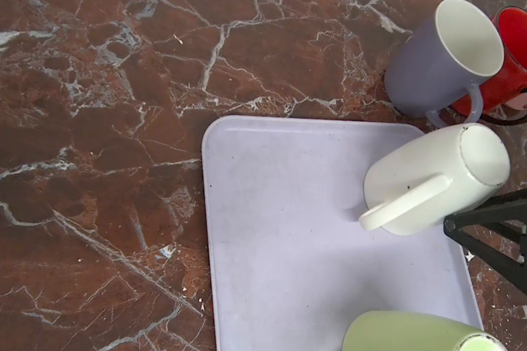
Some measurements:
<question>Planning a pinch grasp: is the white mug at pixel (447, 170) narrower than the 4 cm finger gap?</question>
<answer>nope</answer>
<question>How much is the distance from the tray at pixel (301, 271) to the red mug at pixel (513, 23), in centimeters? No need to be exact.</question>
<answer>approx. 38 cm</answer>
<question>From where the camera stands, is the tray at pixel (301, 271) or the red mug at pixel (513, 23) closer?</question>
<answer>the tray</answer>
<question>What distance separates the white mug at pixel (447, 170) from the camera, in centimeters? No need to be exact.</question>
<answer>approx. 26 cm</answer>
